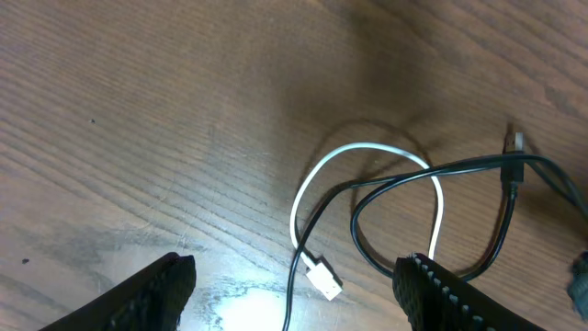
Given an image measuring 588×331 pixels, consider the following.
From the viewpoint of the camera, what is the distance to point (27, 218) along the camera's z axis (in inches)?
7.82

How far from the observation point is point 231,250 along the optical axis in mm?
203

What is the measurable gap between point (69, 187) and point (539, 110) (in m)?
0.327

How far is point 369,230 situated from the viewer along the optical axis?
20.6 centimetres

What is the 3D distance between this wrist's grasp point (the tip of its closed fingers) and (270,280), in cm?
12.0

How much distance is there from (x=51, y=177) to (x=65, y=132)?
32 millimetres

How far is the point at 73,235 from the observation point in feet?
0.656

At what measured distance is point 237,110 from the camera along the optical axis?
0.200 m

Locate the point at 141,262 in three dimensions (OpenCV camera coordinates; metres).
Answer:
(-0.106, 0.066, 0.202)

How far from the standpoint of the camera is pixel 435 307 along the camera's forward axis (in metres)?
0.077

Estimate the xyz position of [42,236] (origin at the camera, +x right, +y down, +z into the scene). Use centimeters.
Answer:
(-17.1, 4.8, 19.9)

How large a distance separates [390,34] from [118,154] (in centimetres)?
20.1

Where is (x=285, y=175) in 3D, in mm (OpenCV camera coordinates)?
(-8, 6, 203)

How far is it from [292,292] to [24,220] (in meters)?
0.188

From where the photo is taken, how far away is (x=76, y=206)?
0.654 feet

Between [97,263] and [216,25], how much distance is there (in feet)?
0.589

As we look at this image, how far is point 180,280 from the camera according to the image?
0.095 metres

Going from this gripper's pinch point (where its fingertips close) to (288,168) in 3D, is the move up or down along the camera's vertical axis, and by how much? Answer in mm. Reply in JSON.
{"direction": "up", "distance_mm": 32}

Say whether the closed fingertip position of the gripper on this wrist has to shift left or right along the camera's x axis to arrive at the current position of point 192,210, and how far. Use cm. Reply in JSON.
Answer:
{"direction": "left", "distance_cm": 6.9}

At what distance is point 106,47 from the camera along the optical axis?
196 mm

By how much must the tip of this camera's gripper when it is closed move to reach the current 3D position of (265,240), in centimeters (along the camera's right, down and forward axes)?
(-2.0, 1.7, 10.8)

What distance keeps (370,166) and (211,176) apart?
10.8cm
